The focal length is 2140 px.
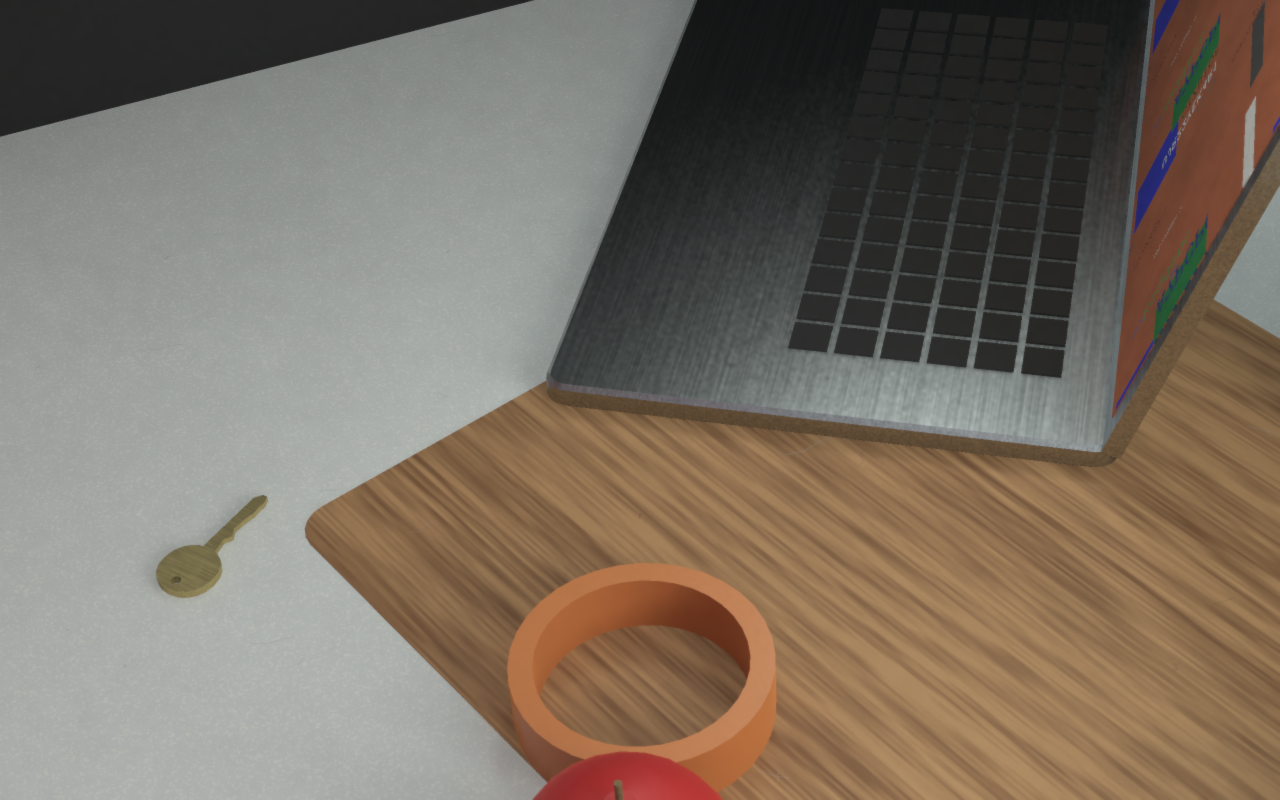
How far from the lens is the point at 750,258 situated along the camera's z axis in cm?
92.7

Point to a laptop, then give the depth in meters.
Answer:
[930,219], 0.940 meters

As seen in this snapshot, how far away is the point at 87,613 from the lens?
0.81 m

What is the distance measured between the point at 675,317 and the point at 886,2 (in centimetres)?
26.4

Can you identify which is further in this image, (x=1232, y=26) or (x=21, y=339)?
(x=21, y=339)

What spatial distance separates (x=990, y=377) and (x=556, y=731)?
250mm

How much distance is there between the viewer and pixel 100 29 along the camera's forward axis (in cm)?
103.5

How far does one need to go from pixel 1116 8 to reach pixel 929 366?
0.29m

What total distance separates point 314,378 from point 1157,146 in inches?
14.68

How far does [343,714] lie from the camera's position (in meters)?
0.77

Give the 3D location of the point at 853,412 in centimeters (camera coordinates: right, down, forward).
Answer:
(8.5, 0.5, 85.0)

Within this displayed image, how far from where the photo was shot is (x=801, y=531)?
0.82 metres

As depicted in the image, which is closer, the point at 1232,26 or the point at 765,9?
the point at 1232,26

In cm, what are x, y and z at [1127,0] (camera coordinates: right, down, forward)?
(24.2, -19.9, 106.4)

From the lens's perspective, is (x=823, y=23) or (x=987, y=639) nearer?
(x=987, y=639)

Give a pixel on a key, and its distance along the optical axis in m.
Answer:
(204, 560), 0.821 m

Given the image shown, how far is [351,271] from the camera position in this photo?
95.5 cm

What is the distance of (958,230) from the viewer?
93.2cm

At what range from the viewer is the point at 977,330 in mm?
883
